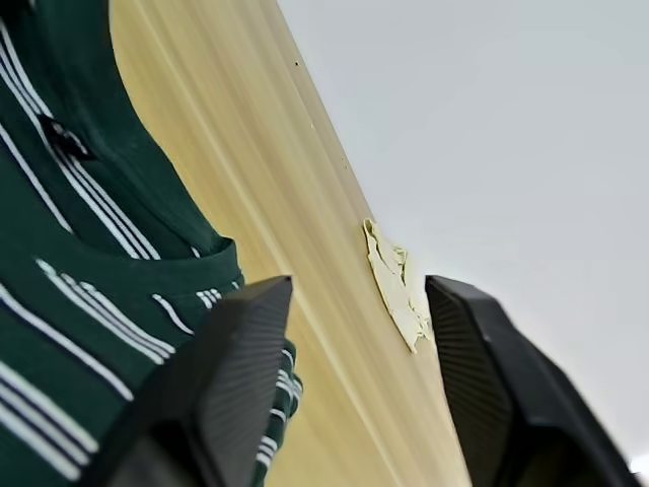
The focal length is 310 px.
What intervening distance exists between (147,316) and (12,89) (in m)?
0.113

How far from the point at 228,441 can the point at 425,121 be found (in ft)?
1.947

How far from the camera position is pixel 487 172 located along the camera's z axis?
558 mm

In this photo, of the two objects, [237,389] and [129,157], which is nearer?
[237,389]

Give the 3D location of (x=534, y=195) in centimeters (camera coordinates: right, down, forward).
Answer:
(37.0, -11.6, 55.7)

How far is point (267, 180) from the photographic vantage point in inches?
12.57

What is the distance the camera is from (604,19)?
1.449 ft

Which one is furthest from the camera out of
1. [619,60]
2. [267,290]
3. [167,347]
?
[619,60]

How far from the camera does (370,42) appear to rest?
1.715 ft

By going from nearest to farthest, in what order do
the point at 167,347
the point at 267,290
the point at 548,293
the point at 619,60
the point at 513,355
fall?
the point at 513,355
the point at 267,290
the point at 167,347
the point at 619,60
the point at 548,293

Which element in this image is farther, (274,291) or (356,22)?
(356,22)

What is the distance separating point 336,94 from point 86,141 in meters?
0.507

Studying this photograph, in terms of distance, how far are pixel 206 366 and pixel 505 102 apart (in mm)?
618

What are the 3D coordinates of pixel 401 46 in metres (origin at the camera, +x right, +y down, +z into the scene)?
(0.118, -0.355, 0.513)

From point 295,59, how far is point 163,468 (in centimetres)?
62.1

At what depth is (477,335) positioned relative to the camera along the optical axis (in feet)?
0.216

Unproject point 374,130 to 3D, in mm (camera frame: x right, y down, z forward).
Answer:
(84, -242, 578)

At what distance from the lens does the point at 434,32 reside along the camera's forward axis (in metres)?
0.495

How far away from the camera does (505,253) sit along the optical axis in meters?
0.608

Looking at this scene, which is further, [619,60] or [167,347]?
[619,60]

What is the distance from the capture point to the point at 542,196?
555 millimetres

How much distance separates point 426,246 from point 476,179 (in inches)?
6.08

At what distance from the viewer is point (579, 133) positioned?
0.505 meters
